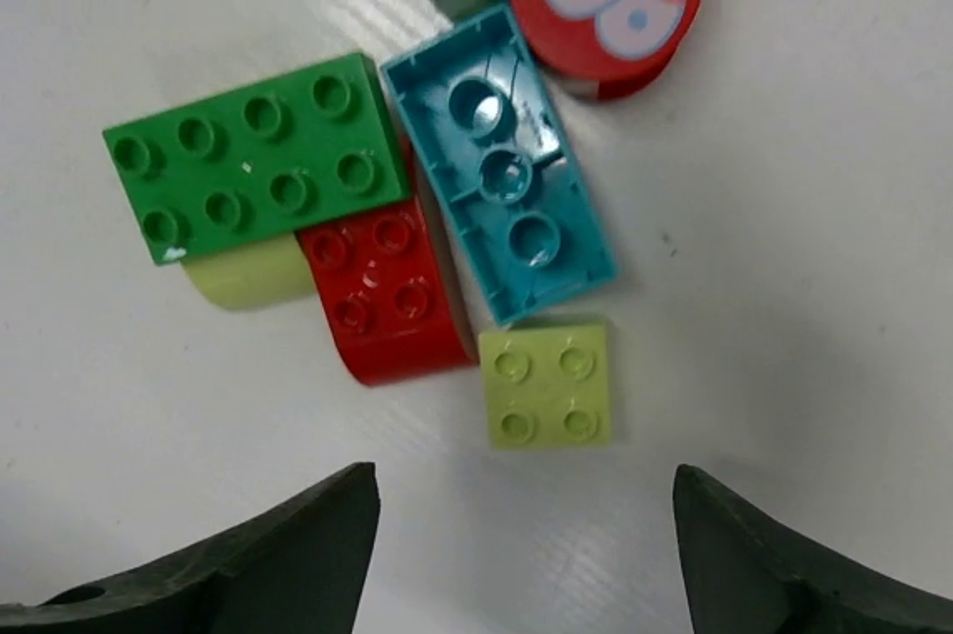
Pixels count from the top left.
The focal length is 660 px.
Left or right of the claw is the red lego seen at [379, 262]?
left
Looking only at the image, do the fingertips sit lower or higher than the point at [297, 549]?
higher
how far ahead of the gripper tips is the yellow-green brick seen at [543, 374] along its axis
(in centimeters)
2.8 cm
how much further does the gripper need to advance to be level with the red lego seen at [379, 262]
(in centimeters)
4.4 cm
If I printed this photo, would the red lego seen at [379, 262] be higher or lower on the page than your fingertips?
higher
